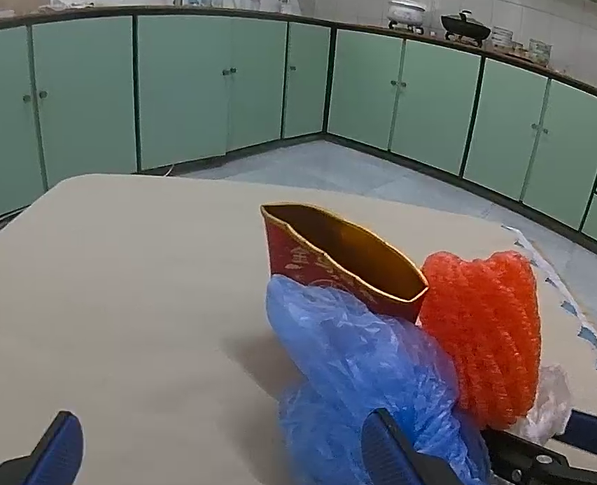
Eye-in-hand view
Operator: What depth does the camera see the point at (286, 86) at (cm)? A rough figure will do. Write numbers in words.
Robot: Two hundred twenty-five centimetres
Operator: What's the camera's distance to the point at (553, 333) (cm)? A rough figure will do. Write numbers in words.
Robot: Twenty-nine centimetres
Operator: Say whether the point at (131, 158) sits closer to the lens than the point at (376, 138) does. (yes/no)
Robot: Yes
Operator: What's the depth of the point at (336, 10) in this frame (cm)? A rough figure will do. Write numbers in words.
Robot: Two hundred eighty-three centimetres
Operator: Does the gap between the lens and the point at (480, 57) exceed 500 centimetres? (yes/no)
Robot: No
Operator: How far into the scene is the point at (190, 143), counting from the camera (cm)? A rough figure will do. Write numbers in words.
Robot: One hundred eighty-nine centimetres
